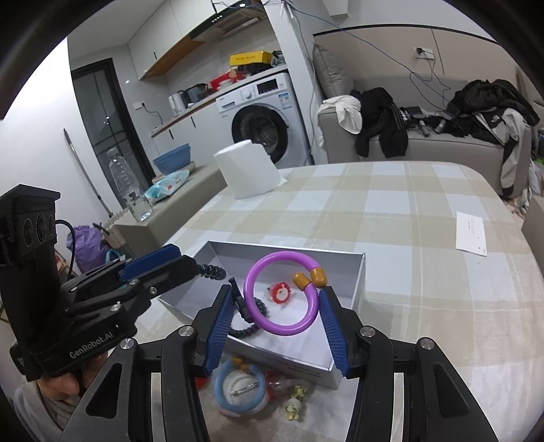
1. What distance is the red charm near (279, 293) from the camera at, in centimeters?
21.5 centimeters or so.
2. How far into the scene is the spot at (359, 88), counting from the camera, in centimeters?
Looks like 117.9 centimeters.
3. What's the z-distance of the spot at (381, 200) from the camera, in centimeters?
Around 31.9 centimeters.
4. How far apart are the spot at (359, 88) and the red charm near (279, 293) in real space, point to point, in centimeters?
Roughly 161.7 centimeters.
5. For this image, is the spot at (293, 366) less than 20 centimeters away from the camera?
yes
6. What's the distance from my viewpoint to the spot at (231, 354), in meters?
0.182 meters.
